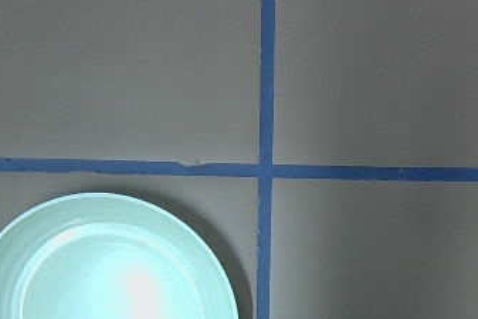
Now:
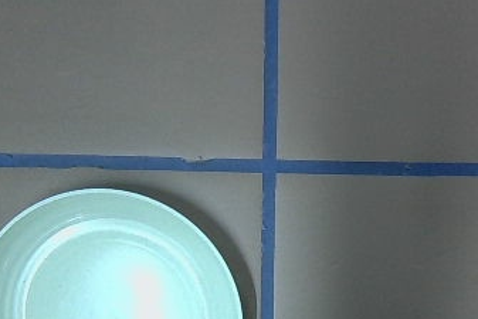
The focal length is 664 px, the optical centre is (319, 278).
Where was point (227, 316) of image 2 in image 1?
out of view
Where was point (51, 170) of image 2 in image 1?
[49, 175]
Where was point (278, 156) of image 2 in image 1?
[274, 161]
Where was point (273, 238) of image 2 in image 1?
[269, 242]
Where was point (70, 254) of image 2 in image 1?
[67, 258]
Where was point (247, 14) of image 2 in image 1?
[244, 21]
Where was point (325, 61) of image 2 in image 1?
[321, 67]
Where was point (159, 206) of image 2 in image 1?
[156, 210]
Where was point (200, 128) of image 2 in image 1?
[197, 133]
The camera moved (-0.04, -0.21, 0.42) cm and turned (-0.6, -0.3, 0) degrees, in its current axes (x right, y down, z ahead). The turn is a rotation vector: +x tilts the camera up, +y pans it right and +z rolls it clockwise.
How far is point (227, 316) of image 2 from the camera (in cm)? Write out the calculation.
Same point in image 1: out of view, so can't triangulate
Estimated depth ≈ 49.3 cm
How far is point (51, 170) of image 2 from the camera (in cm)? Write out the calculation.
Same point in image 1: (49, 175)
Lens distortion: small
Without the rotation = (49, 175) rotated by (0.6, 0.3, 0) degrees = (53, 168)
Shift in x = 53 - 51 = 2 px, too small to triangulate
Estimated depth ≈ 48.3 cm
